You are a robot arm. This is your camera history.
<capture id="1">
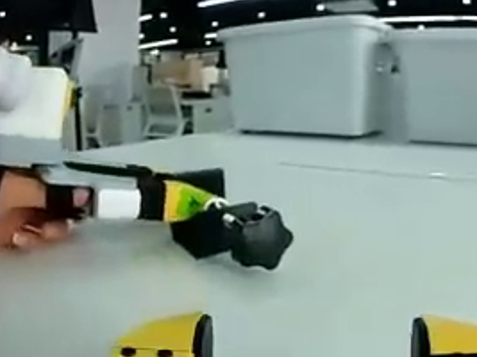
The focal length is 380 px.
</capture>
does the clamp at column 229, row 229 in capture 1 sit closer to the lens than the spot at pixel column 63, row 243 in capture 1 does yes
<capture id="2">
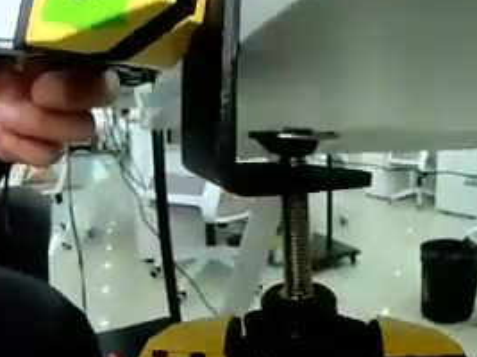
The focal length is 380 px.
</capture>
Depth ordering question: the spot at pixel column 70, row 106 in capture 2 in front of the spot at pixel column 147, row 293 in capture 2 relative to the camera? yes
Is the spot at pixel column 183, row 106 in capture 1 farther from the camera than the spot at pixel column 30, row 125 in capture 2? yes
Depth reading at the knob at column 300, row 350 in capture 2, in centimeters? 9 cm
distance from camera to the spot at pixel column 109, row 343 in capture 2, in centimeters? 109 cm
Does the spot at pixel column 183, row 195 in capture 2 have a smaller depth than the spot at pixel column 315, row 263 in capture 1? no
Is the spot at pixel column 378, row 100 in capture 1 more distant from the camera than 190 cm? no
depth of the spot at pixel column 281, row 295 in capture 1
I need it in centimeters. 21 cm
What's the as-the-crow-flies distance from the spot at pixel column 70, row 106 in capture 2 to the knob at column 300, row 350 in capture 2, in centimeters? 12 cm
